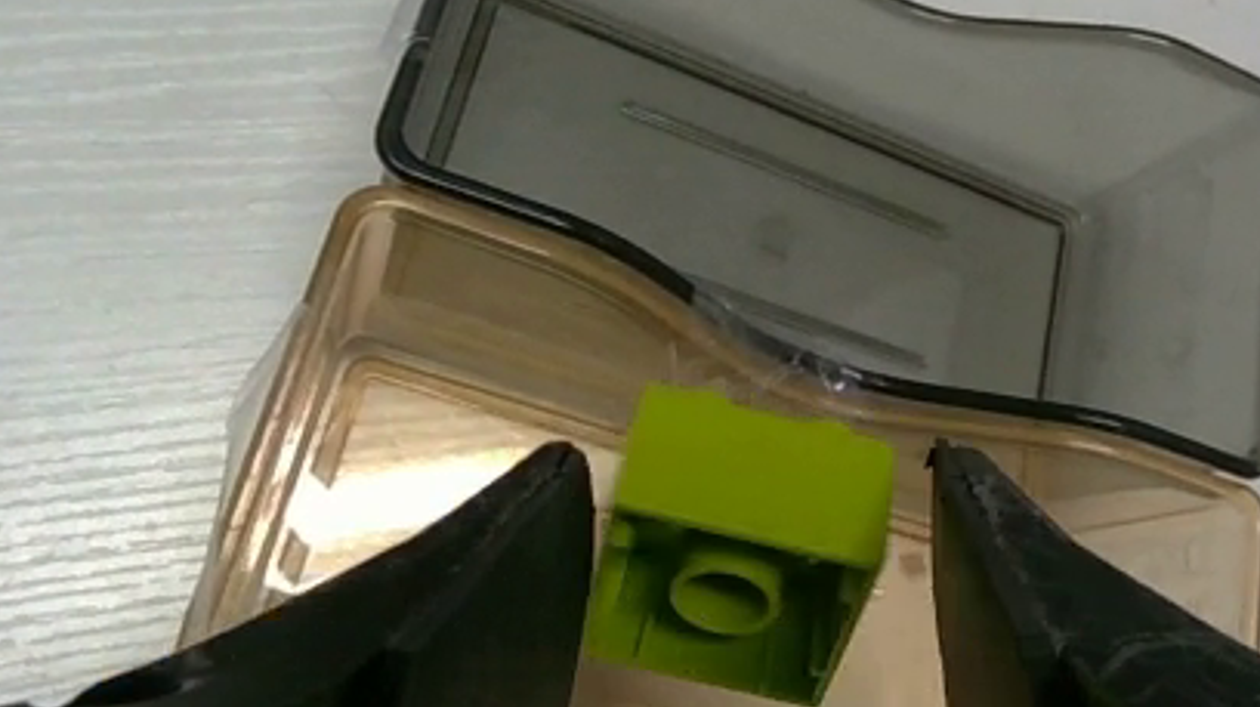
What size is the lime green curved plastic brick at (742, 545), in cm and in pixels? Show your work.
Real size ≈ 3.1 cm
Edges: (613, 516), (875, 576)
Apparent size = √((875 − 613)² + (576 − 516)²) = 269 px
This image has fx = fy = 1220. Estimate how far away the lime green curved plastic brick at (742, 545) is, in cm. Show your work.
Depth = focal length × real size ÷ apparent size = 1220 × 3.1 ÷ 269 = 14.1 cm
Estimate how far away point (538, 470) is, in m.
0.131
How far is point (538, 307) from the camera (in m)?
0.200
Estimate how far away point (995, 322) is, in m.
0.277
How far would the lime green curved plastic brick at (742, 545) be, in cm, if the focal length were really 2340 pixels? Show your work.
Depth = focal length × real size ÷ apparent size = 2340 × 3.1 ÷ 269 = 27.0 cm
